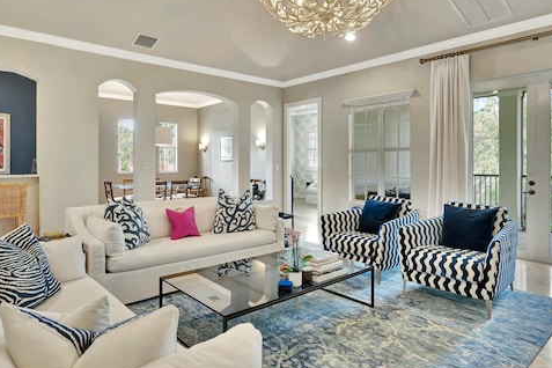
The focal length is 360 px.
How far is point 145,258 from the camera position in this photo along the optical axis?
10.2 feet

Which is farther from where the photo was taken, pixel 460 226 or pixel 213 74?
pixel 213 74

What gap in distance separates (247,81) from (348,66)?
188 cm

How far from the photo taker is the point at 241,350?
1051mm

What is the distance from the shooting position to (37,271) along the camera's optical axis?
1988 mm

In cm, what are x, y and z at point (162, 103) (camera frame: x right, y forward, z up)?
(-315, 977, 222)

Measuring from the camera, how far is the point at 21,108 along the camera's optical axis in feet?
19.8

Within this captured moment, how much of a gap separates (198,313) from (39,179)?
3145 millimetres

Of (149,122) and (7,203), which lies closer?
(7,203)

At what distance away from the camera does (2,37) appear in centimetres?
423

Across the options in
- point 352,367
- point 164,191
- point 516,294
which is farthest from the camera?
point 164,191

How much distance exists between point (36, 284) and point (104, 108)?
7.67 m

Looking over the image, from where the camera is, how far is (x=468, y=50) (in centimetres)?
486

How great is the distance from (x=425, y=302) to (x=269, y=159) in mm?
4517

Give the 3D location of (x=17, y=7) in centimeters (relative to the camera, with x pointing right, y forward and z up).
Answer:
(-295, 390, 201)

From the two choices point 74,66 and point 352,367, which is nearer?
point 352,367

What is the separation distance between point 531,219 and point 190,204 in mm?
4173

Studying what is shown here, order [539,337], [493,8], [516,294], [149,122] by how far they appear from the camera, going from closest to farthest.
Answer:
[539,337], [516,294], [493,8], [149,122]

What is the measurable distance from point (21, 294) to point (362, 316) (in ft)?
7.85

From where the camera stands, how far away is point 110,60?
16.8 ft

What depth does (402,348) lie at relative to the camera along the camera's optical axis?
2522 mm

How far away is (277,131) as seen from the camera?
23.9 ft

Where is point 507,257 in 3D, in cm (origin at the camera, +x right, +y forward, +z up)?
(195, 323, -62)
